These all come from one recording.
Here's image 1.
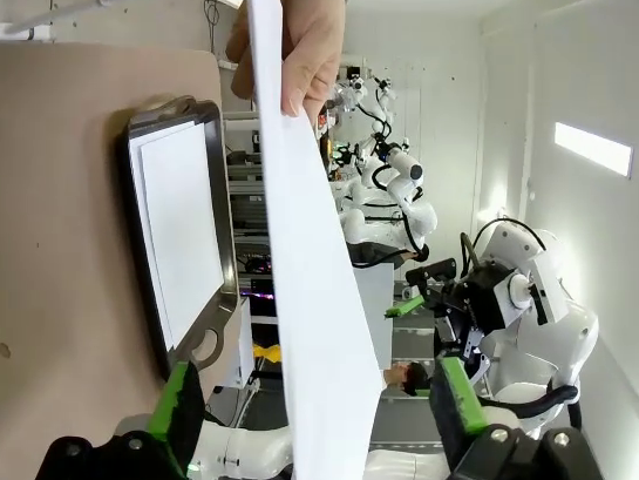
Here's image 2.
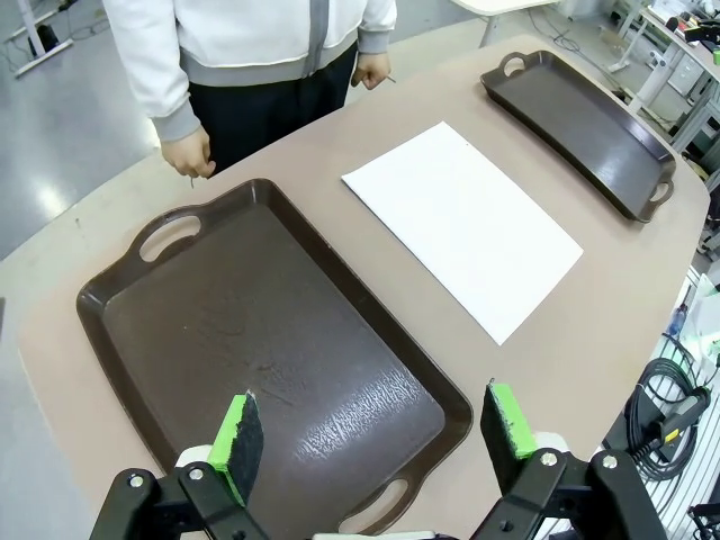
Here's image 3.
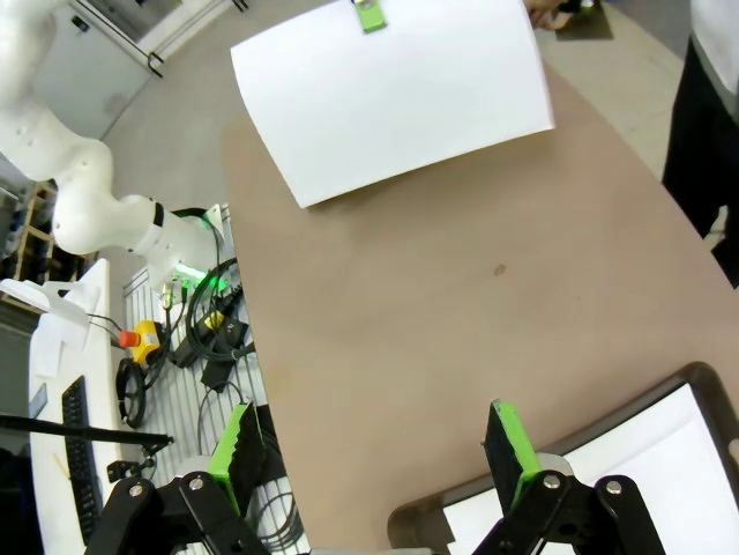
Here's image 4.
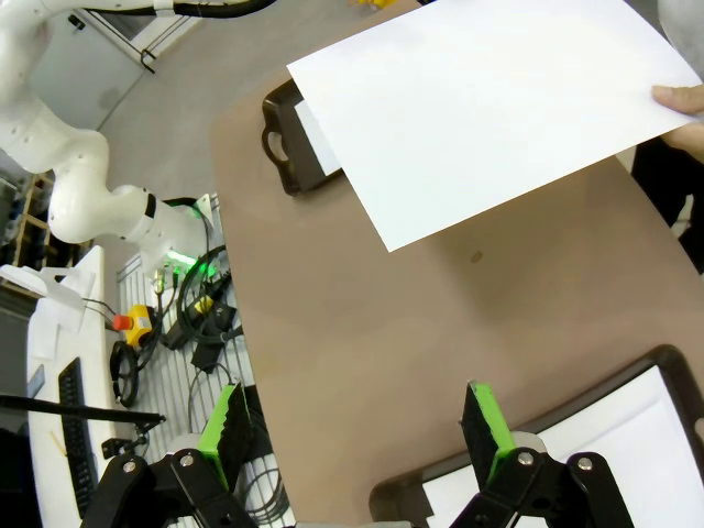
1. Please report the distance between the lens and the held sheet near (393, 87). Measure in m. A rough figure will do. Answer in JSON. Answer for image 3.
{"result_m": 0.4}
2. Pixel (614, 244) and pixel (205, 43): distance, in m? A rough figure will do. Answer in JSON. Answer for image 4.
{"result_m": 3.6}
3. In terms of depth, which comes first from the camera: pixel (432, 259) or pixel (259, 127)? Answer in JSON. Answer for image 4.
{"result": "pixel (432, 259)"}
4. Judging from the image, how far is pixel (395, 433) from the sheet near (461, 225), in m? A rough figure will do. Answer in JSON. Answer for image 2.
{"result_m": 0.3}
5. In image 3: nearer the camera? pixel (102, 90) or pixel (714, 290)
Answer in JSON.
{"result": "pixel (714, 290)"}
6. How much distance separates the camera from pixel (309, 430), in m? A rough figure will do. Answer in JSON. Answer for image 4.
{"result_m": 0.5}
